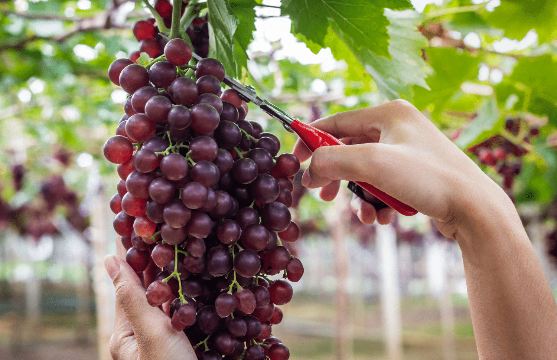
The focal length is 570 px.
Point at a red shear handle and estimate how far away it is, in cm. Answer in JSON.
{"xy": [330, 140], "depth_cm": 41.6}
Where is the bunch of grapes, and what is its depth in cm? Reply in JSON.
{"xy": [504, 152], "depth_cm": 84.2}
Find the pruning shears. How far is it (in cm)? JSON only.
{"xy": [312, 142], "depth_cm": 41.6}
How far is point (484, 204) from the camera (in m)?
0.413
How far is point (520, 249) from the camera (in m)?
0.420
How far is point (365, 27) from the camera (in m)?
0.429
